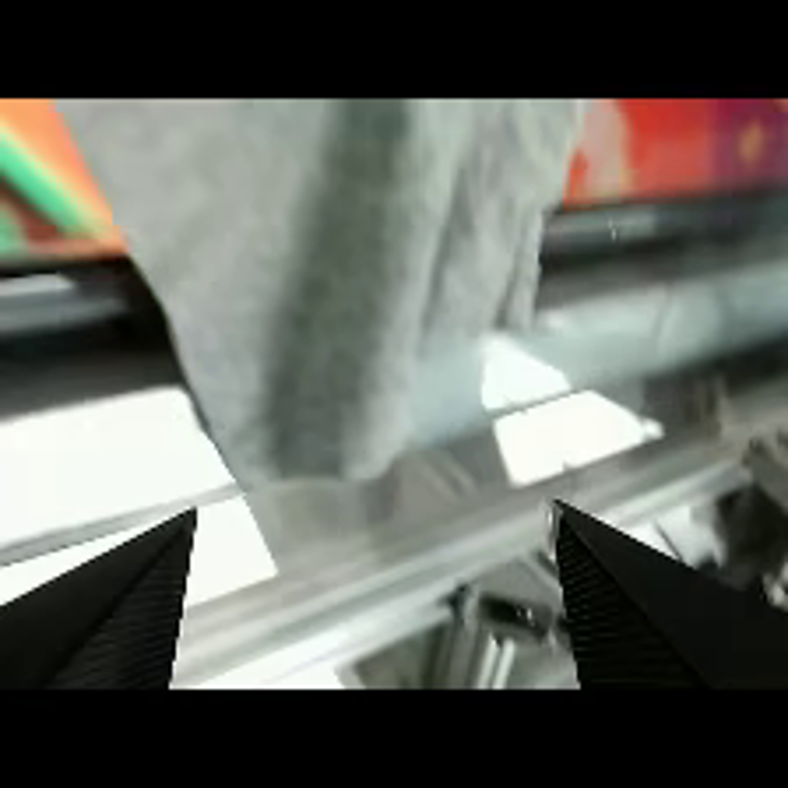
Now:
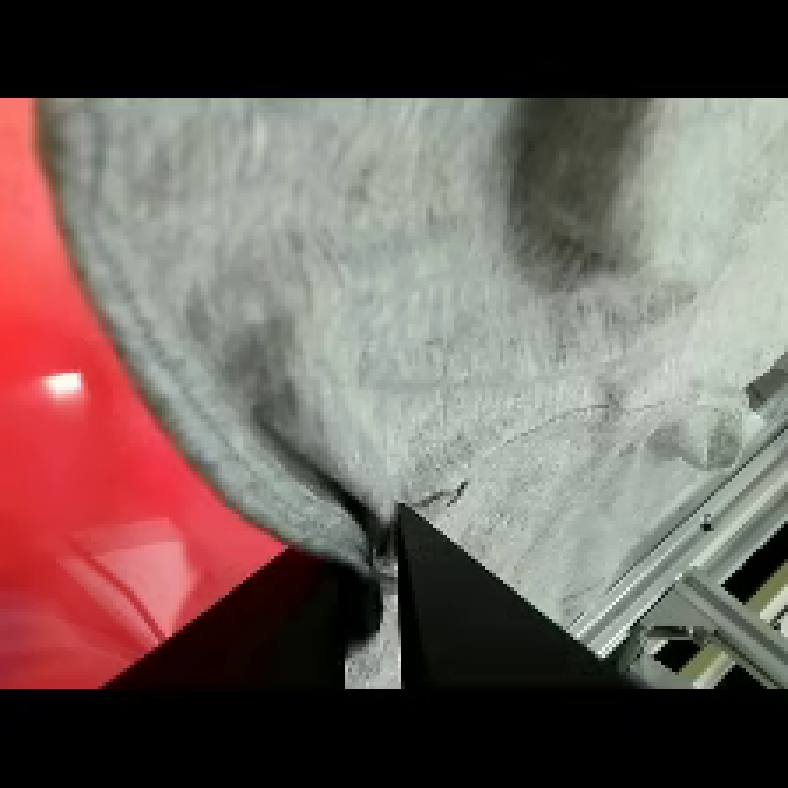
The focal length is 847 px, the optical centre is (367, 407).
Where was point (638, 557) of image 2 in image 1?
[474, 504]
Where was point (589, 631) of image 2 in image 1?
[390, 567]
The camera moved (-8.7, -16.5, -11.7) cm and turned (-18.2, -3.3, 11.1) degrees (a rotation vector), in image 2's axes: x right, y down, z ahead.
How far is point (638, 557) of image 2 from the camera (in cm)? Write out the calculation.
In image 1: (474, 504)
Lens distortion: small
Without the rotation = (474, 504) rotated by (18.2, 3.3, -11.1) degrees = (517, 205)
Parallax in y = 205 − 557 = -352 px
Pixels from centre = 205 − 407 = -202 px
Depth = (focal length × move down − pixels from centre × move ahead) / parallax = (847 × (-16.5) − (-202) × (-11.7)) / (-352) = (-13975.5 − 2363.4) / (-352) = -16338.9 / (-352) = 46.4 cm
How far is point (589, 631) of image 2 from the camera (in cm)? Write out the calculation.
In image 1: (390, 567)
Lens distortion: small
Without the rotation = (390, 567) rotated by (18.2, 3.3, -11.1) degrees = (443, 285)
Parallax in y = 285 − 631 = -346 px
Pixels from centre = 285 − 407 = -122 px
Depth = (focal length × move down − pixels from centre × move ahead) / parallax = (847 × (-16.5) − (-122) × (-11.7)) / (-346) = (-13975.5 − 1427.4) / (-346) = -15402.9 / (-346) = 44.5 cm
